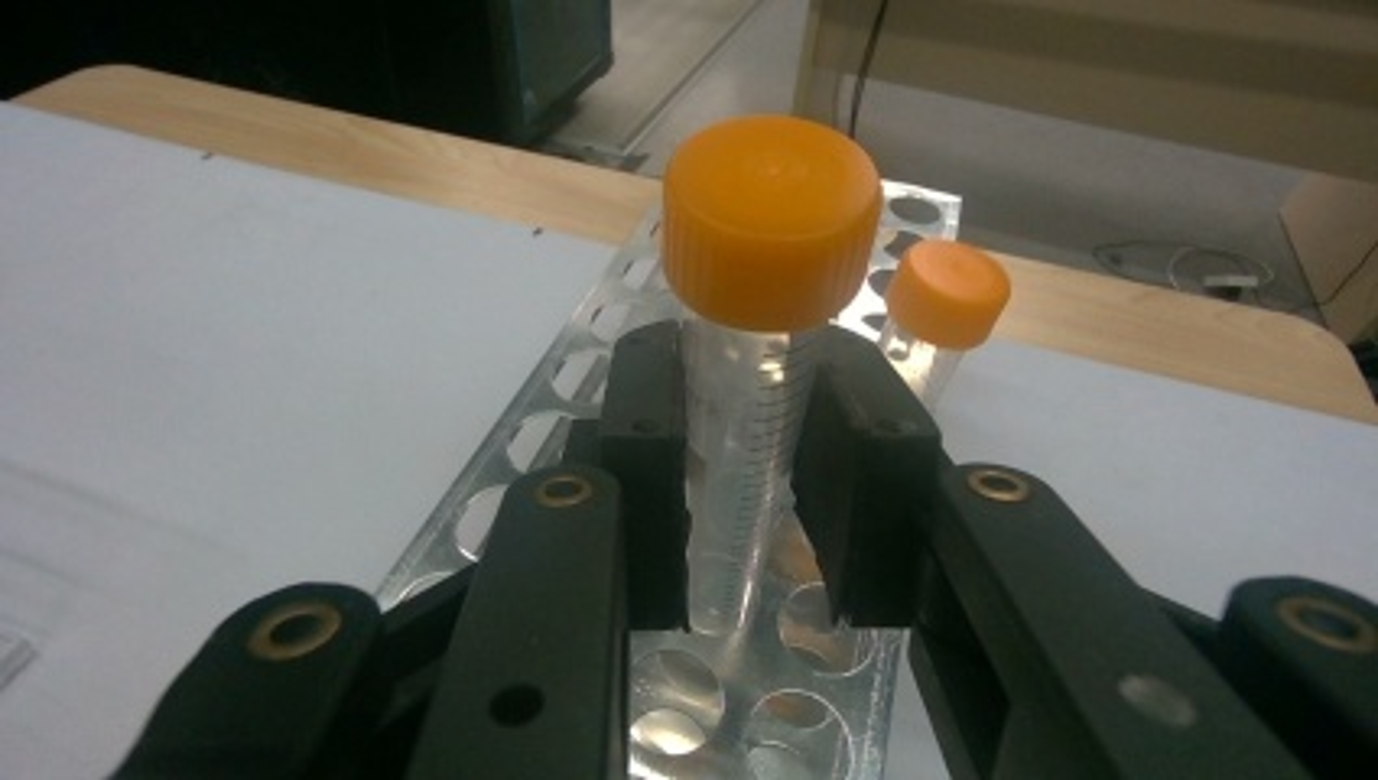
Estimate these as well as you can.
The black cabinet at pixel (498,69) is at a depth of 1.411 m.
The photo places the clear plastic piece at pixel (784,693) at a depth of 0.126 m.
